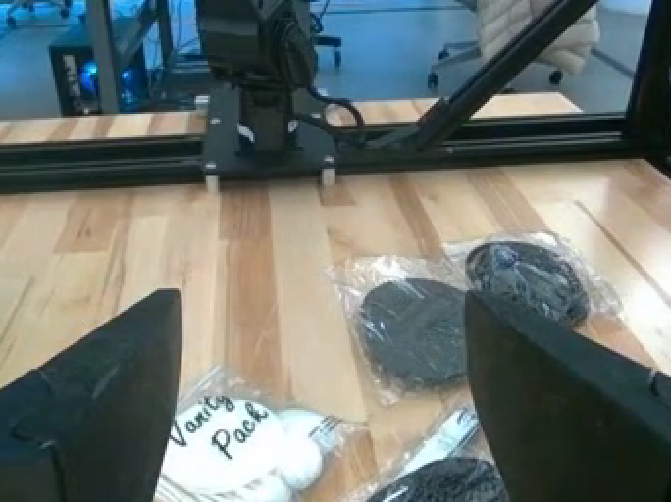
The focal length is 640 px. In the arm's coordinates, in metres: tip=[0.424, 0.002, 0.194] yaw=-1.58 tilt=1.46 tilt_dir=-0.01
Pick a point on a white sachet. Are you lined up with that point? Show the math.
White sachet: pixel (230, 448)
Going straight down, the gripper lands: below the image
Error right in the image ≈ -0.041 m
Error up in the image ≈ 0.133 m
Image right, in the arm's axes = (cos(yaw), sin(yaw)) = (cos(-1.58), sin(-1.58)) = (-0.009, -1.000)
Image up, in the arm's axes = (-sin(yaw), cos(yaw)) = (1.000, -0.009)
Move = error right × image right + error up × image up = -0.041 × (-0.009, -1.000) + 0.133 × (1.000, -0.009) = (0.133, 0.040) m
New position = tip + move = (0.424, 0.002) + (0.133, 0.040) = (0.557, 0.042) m
Length of the move = √(0.133² + 0.040²) = 0.139 m
Lined up (within 0.02 m)? 0.139 ≥ 0.02, so no
